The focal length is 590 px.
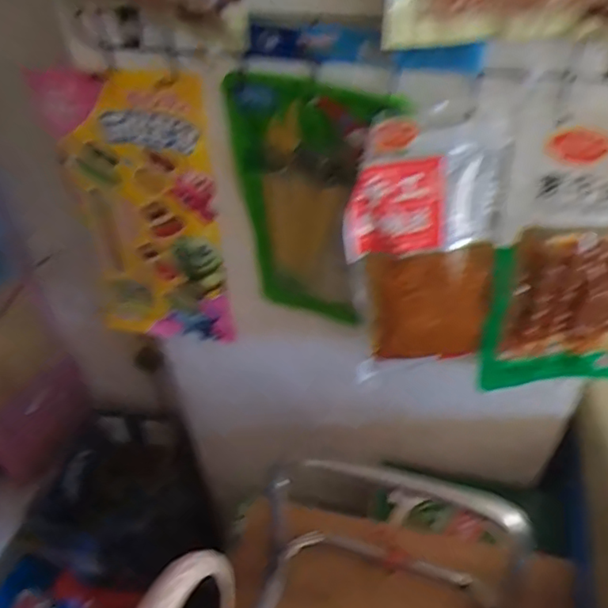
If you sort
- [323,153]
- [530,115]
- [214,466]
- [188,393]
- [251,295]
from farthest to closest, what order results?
[214,466] → [188,393] → [251,295] → [323,153] → [530,115]

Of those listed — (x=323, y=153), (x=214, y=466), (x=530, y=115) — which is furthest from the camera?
(x=214, y=466)

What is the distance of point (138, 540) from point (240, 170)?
27.35 inches

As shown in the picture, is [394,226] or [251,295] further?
[251,295]

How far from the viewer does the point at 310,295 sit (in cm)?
57.6

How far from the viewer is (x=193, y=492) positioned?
96.1cm

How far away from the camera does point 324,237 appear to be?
1.682 feet

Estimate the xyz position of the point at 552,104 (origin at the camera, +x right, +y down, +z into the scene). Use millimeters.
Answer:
(164, -131, 390)

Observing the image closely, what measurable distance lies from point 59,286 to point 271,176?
434mm

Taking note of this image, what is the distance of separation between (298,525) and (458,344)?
0.28 metres

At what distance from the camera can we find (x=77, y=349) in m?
0.89

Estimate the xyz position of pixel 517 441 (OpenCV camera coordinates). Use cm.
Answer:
(23.6, 15.2, 64.9)

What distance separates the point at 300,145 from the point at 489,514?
338mm

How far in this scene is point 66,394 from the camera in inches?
37.31

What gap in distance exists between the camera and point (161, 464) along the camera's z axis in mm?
1016

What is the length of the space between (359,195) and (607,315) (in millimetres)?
235

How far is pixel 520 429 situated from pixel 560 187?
318mm

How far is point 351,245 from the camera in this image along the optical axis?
17.26 inches

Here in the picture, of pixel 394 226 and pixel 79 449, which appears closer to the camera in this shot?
pixel 394 226

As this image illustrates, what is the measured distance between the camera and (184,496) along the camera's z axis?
0.96 metres

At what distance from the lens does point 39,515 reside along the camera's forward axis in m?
0.87

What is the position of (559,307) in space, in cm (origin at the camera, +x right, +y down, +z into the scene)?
(20.6, 0.3, 47.6)
